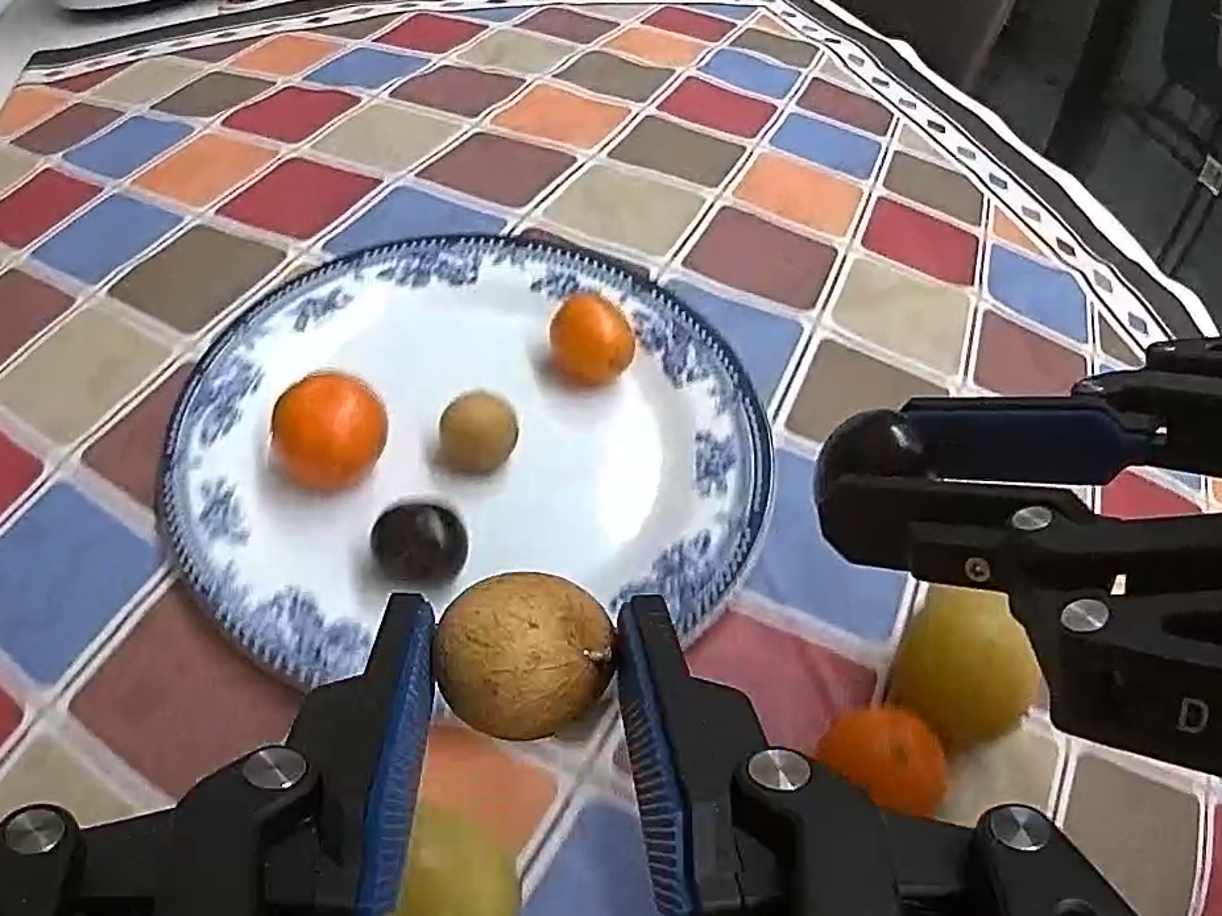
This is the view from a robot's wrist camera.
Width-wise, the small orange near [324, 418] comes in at 4.0 cm.
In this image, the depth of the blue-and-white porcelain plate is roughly 28.3 cm.
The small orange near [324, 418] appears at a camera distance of 25.8 cm.
